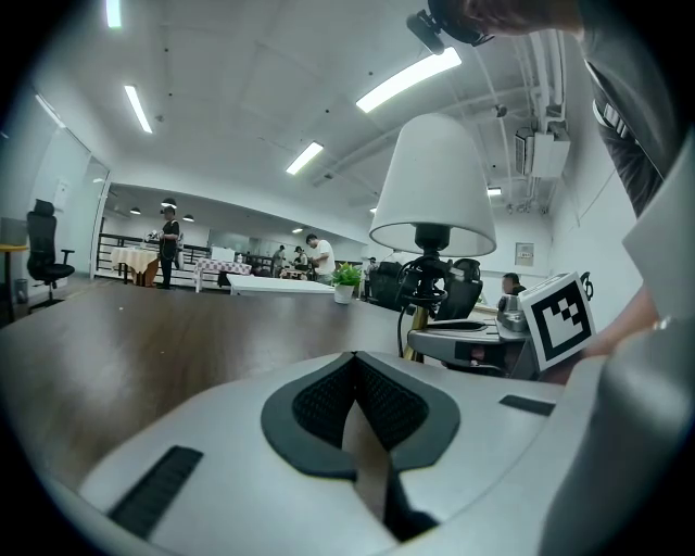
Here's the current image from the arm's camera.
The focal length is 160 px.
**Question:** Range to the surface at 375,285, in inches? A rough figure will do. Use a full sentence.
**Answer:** Looking through the camera, the surface at 375,285 is about 82in away.

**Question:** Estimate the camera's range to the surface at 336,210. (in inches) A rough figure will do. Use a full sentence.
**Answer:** The distance from the camera to the surface at 336,210 is 204in.

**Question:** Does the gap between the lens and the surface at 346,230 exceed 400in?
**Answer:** No

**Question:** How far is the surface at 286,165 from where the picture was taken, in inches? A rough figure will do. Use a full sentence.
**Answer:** Along the camera's viewing axis, the surface at 286,165 is 146in out.

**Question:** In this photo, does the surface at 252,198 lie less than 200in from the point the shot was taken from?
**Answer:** Yes

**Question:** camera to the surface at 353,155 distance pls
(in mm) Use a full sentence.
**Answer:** The camera sees the surface at 353,155 at a depth of 3042mm.

